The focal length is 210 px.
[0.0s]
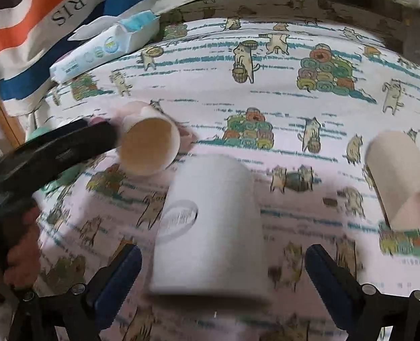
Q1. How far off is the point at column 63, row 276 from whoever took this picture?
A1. approx. 6.8 in

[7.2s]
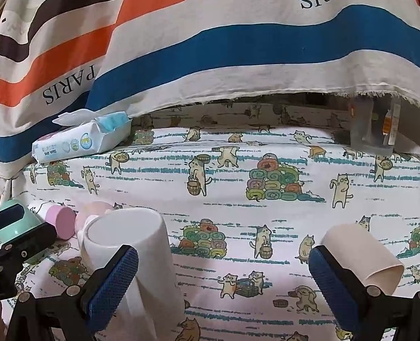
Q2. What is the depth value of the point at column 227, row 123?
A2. approx. 15.8 in

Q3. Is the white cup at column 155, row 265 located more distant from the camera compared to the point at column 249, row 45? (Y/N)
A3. N

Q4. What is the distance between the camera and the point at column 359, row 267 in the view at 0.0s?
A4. approx. 5.3 in

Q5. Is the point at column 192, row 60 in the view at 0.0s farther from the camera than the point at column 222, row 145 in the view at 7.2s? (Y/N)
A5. N

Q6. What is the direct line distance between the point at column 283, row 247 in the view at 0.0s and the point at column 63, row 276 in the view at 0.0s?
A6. approx. 9.7 in

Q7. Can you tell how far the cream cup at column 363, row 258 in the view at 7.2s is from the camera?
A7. approx. 6.0 in

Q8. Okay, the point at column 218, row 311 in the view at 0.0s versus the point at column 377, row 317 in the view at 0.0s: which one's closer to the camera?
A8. the point at column 377, row 317 in the view at 0.0s

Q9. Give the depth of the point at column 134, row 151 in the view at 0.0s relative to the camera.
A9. approx. 9.9 in

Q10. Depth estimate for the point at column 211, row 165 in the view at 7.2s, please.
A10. approx. 10.5 in

